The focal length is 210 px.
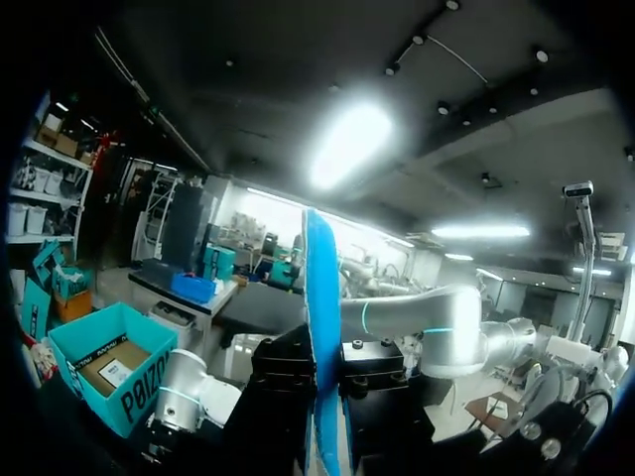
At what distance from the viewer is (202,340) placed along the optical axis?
40.10 inches

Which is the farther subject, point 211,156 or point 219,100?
point 211,156

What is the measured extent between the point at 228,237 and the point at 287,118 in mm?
2694

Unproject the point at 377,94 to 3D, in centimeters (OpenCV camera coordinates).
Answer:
(43.8, -126.5, 139.6)

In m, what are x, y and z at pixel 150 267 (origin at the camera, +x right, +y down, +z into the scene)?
(-1.244, 0.161, 1.092)

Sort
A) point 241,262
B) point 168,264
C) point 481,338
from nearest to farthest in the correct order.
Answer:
point 481,338
point 168,264
point 241,262

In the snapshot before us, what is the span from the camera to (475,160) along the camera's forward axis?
1.679m

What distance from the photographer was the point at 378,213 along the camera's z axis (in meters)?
4.177

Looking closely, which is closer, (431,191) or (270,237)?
(431,191)

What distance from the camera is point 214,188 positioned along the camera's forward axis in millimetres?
3834

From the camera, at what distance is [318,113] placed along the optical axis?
1.834 meters

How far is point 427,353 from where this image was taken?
31.0cm

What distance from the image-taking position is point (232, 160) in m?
3.471

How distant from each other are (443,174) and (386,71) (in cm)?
143.2

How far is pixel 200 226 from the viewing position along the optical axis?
1.405 m

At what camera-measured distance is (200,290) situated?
110.9 cm

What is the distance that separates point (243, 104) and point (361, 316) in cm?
246.3

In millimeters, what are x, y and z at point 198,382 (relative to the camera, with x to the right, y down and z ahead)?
(-254, 276, 293)

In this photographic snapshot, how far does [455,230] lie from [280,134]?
281.0 cm

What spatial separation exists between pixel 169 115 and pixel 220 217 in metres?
2.325

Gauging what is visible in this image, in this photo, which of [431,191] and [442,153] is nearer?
[442,153]

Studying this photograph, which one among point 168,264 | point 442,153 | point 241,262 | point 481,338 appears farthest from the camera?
point 241,262

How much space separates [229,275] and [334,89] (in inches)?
75.66
